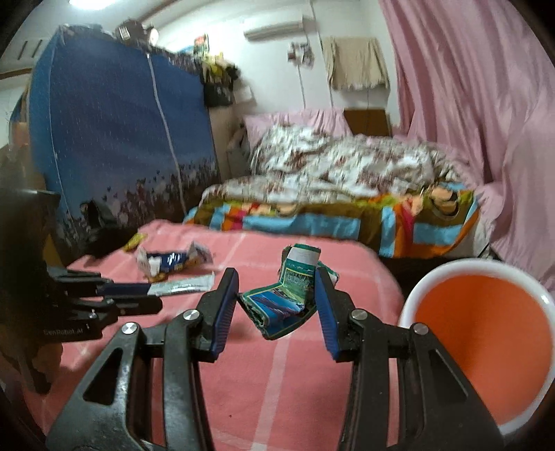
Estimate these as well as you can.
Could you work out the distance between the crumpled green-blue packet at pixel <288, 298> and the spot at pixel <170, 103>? 164.4 cm
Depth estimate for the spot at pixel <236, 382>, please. 12.4 cm
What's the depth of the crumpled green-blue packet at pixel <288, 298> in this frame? 11.1 cm
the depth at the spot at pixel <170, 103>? 125.3 cm
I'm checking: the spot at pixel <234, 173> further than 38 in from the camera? yes
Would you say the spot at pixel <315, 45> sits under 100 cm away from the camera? no
